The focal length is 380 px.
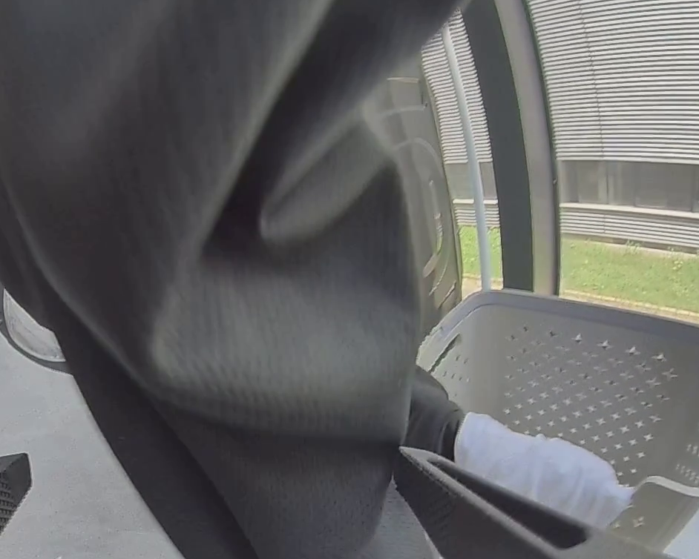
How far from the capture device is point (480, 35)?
1.662 ft

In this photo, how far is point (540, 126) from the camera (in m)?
0.597

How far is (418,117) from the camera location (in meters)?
0.581

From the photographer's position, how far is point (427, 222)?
2.085 ft

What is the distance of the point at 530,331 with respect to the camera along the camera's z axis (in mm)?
552

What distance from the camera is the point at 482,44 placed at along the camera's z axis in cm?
51.3

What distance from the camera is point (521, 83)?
54.3 cm
